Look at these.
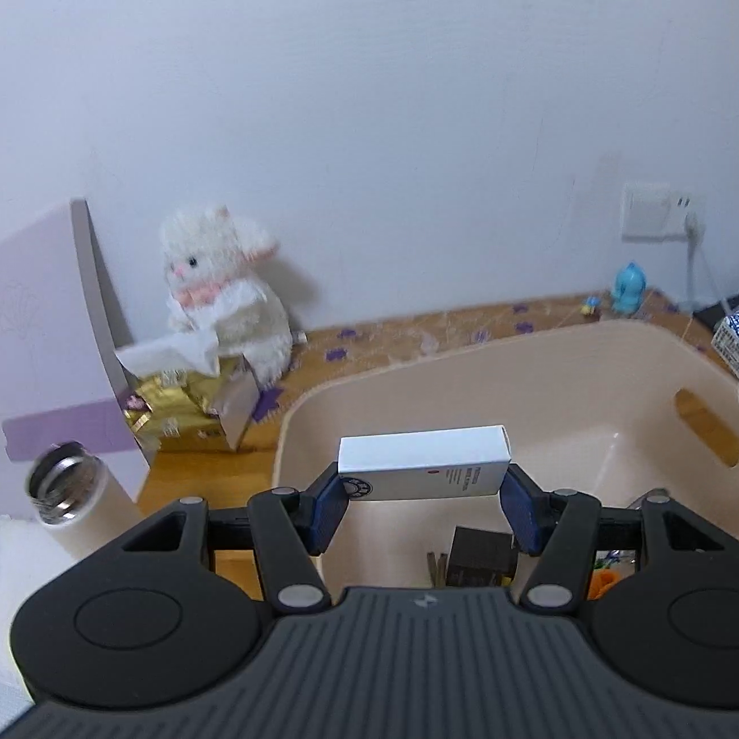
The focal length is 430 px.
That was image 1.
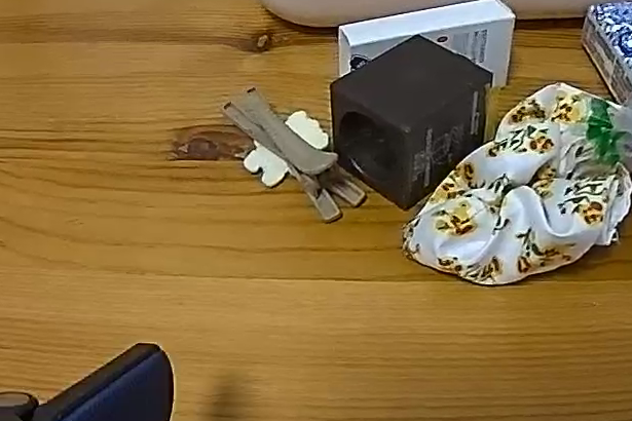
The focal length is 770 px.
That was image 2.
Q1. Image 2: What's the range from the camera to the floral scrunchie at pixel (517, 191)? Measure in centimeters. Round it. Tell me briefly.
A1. 21 cm, roughly.

